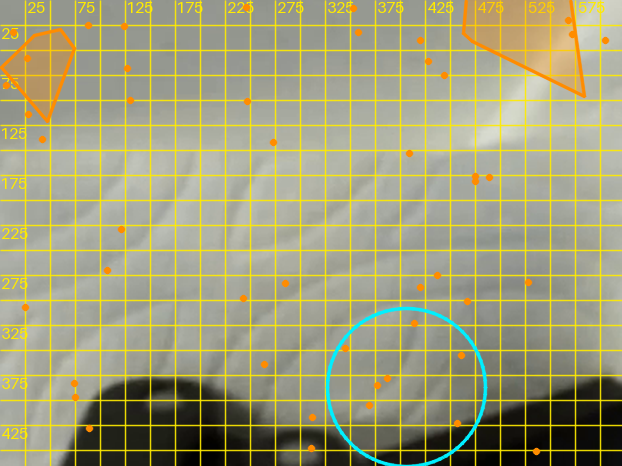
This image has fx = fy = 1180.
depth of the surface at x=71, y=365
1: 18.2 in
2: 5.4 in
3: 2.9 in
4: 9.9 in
2
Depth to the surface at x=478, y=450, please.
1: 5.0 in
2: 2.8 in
1
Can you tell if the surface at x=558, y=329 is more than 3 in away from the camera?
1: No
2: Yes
2
